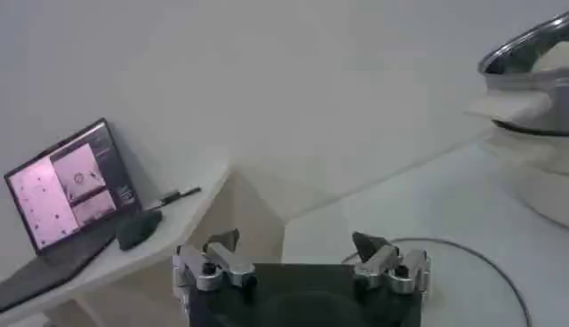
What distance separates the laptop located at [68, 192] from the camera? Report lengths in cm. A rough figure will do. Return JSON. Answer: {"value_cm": 74}
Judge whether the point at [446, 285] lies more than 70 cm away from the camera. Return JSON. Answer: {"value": false}
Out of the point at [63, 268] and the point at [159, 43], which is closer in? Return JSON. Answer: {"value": "point at [63, 268]"}
